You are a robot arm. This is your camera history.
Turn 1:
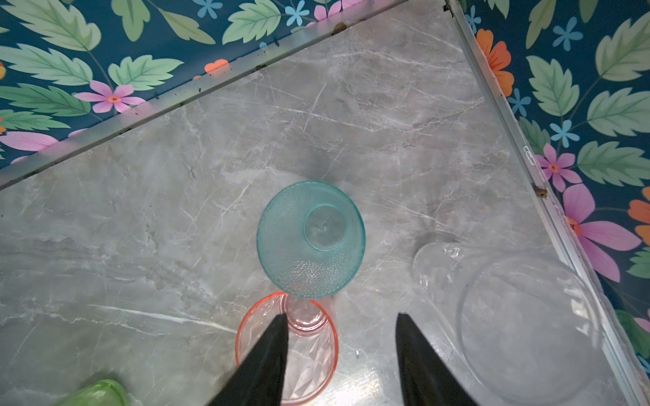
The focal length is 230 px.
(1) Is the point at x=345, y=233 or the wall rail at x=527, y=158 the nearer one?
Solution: the point at x=345, y=233
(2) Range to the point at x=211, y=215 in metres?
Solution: 0.284 meters
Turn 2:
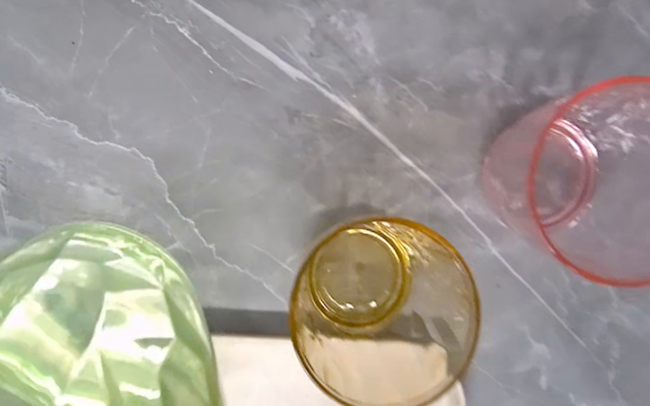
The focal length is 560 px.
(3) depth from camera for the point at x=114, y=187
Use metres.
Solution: 0.327 meters
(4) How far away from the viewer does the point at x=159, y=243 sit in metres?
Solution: 0.331 meters
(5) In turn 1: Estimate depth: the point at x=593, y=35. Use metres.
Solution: 0.218 meters
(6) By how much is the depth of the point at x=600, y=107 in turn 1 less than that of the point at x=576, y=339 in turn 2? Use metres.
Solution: 0.123 meters
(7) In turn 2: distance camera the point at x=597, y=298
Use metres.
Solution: 0.358 meters
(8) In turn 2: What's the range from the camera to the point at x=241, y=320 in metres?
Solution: 0.339 meters
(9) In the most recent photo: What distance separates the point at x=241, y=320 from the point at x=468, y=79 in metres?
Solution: 0.189 meters
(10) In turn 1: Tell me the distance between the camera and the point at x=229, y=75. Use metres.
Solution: 0.312 meters
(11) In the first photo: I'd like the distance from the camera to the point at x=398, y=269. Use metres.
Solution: 0.273 meters
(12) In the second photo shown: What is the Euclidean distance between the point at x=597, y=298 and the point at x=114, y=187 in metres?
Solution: 0.293 meters
